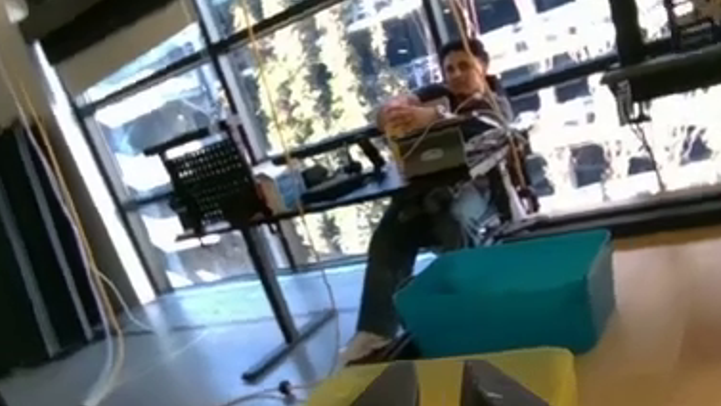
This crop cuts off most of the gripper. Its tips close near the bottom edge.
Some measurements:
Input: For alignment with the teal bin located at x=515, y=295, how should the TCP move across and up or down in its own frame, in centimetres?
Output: Right by 10.1 centimetres and down by 14.1 centimetres.
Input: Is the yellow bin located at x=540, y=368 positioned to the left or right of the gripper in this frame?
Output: Right.
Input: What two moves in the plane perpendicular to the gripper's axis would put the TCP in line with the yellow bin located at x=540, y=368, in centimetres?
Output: Right by 8.9 centimetres and down by 13.4 centimetres.
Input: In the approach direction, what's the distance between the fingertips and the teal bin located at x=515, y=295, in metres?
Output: ~0.411 metres.
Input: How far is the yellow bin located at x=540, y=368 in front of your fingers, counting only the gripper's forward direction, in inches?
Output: ~10.4 inches.
